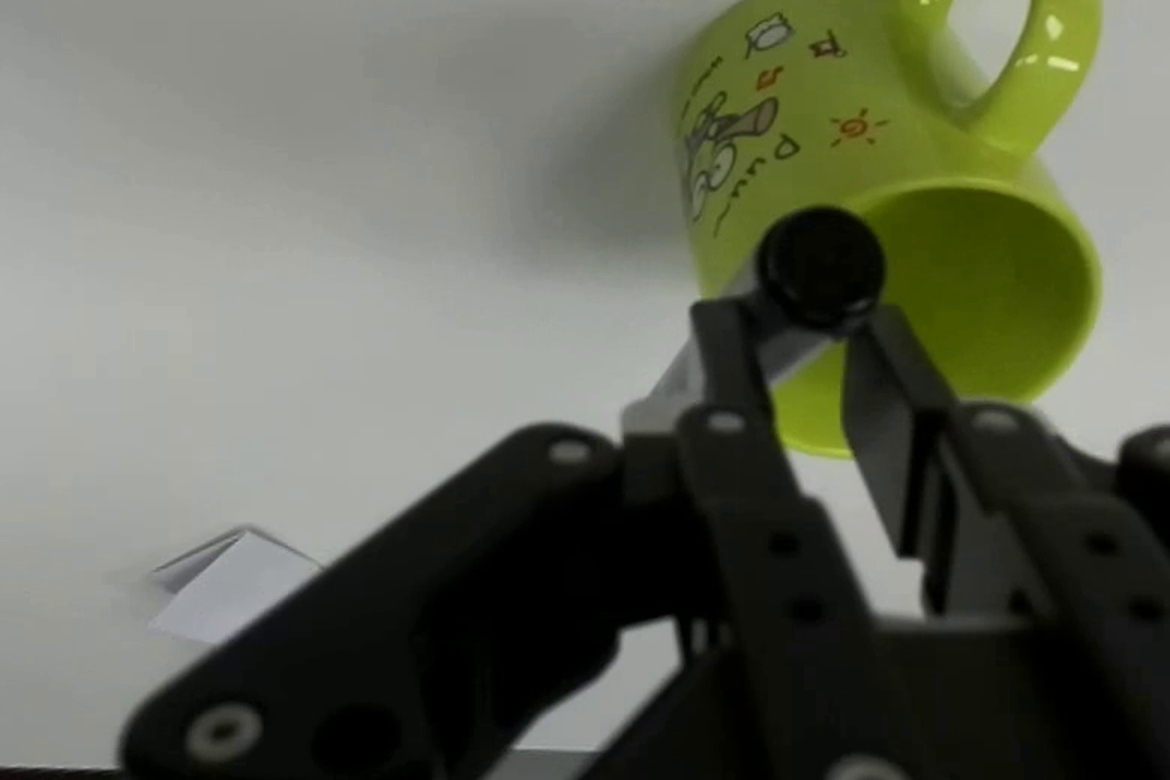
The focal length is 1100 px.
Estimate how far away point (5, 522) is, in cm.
42.2
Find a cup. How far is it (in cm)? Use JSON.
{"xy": [843, 113], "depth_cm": 23.9}
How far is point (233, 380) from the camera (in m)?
0.380
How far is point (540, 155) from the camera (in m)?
0.325
